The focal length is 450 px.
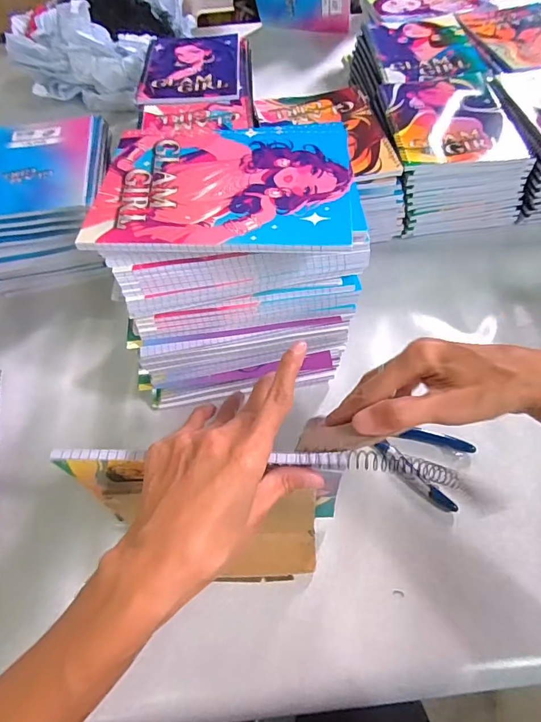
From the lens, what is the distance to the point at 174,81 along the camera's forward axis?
68.0cm

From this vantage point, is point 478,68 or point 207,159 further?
point 478,68

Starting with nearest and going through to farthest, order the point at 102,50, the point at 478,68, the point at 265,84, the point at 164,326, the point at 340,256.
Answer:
the point at 340,256 < the point at 164,326 < the point at 478,68 < the point at 102,50 < the point at 265,84

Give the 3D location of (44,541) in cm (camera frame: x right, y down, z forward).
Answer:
(-21.1, 16.8, 42.0)

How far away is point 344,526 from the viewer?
1.348 ft

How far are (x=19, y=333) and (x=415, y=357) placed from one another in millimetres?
504

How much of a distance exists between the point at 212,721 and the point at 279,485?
210mm

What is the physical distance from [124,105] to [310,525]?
842 millimetres

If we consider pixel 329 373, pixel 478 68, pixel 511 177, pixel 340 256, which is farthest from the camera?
pixel 478 68

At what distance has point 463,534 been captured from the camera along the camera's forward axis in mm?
407

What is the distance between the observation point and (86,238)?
324mm

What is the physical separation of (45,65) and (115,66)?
0.139m

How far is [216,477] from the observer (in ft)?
0.811

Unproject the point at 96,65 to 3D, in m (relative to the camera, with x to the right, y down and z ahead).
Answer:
(-0.312, -0.529, 0.806)

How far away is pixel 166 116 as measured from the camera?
24.66 inches

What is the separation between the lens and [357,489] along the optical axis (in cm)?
42.6

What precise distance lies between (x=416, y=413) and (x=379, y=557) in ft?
0.632

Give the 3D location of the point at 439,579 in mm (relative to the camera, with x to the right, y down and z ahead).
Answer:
(146, 189, 390)

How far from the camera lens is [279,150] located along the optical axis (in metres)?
0.374

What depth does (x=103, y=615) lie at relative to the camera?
227 mm

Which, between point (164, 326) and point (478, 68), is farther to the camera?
point (478, 68)

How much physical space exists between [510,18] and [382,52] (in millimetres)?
254

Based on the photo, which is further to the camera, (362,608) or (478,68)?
(478,68)
